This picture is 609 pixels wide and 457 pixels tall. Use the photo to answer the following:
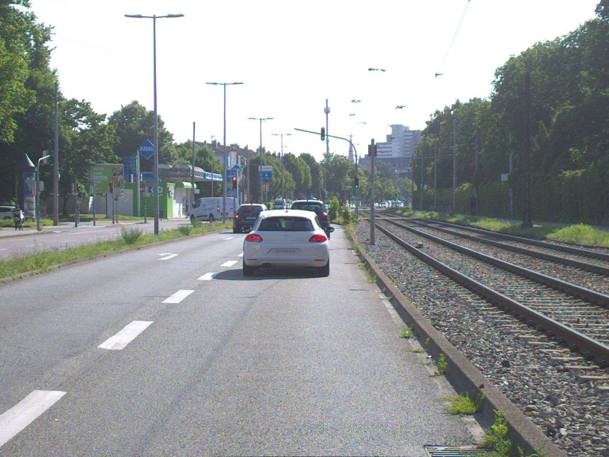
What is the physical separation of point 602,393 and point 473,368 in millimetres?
1507

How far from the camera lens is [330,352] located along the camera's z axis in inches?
527

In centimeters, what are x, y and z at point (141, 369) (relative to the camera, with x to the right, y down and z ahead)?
(-148, 127, 1187)

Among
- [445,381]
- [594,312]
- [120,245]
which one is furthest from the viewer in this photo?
[120,245]

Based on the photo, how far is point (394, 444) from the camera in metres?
8.52

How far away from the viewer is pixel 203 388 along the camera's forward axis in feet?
35.3

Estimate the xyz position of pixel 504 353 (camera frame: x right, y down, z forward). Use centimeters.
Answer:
(194, 120, 1263)

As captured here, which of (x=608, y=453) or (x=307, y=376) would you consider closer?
(x=608, y=453)

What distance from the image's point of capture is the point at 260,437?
28.3 feet

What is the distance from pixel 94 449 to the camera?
8.07 m

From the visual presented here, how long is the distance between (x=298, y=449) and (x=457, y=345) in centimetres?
540

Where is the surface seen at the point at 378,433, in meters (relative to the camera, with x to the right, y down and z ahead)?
(0.50, 1.37, 8.79)

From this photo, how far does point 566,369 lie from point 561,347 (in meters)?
1.61

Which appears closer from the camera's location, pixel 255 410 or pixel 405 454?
pixel 405 454

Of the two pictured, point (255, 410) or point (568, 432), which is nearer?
point (568, 432)

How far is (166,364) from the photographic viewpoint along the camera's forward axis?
12.4 metres

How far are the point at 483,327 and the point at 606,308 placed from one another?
3821mm

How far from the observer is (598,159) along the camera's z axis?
68.4m

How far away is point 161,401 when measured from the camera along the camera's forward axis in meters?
10.0

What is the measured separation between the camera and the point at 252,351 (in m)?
13.2

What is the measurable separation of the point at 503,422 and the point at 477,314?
335 inches

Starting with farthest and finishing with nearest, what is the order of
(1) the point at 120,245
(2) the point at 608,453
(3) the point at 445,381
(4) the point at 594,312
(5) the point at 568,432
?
(1) the point at 120,245 > (4) the point at 594,312 > (3) the point at 445,381 > (5) the point at 568,432 > (2) the point at 608,453

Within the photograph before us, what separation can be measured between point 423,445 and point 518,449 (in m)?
0.71
